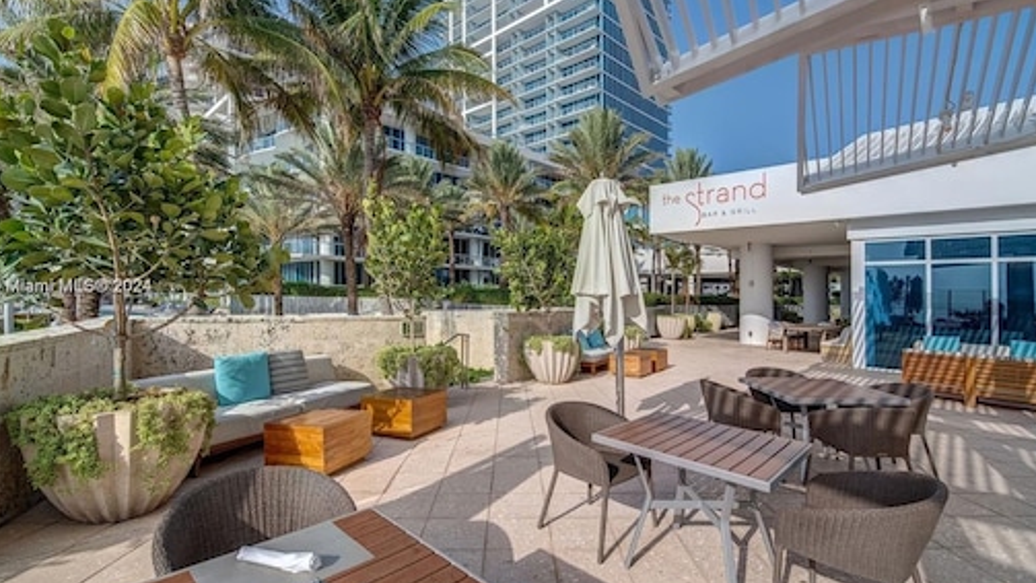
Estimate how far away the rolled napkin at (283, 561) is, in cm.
177.8
